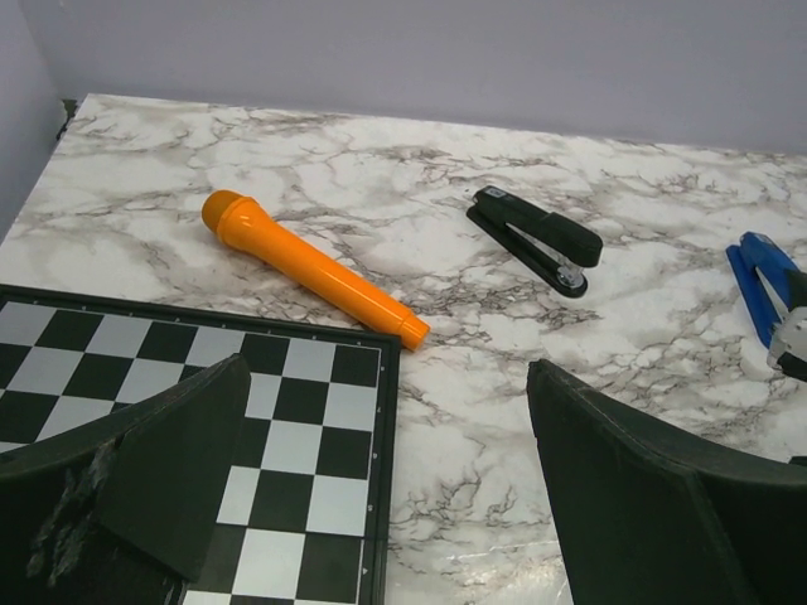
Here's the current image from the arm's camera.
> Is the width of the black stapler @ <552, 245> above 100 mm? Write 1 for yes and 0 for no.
0
